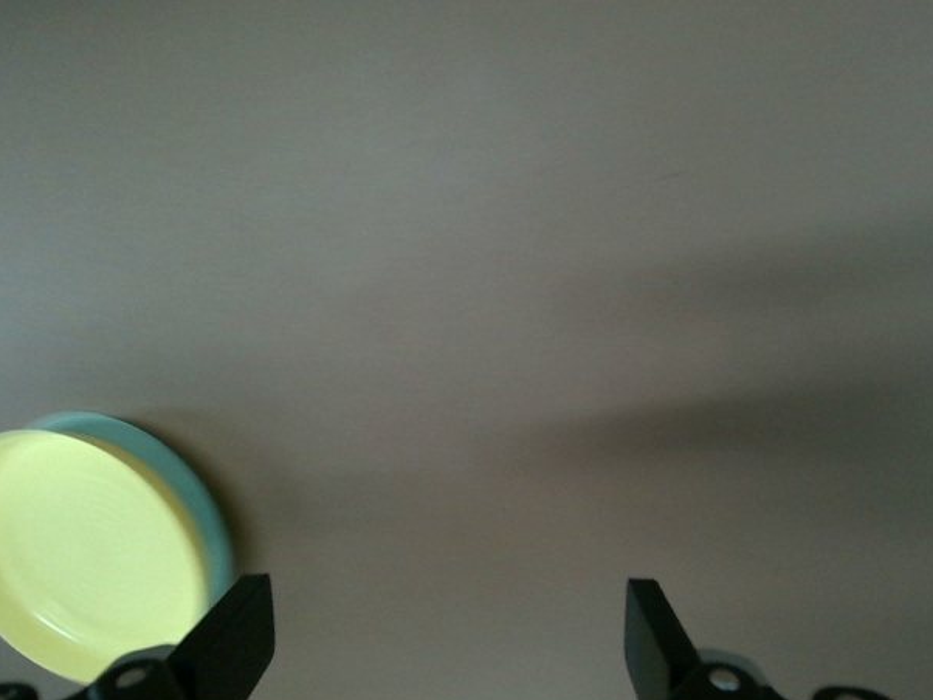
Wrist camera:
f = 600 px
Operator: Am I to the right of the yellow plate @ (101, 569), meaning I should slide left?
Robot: yes
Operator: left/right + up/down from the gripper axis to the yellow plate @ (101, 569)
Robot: 251 millimetres left and 97 millimetres down
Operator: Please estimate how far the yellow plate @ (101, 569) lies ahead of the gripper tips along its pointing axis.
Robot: 225 millimetres
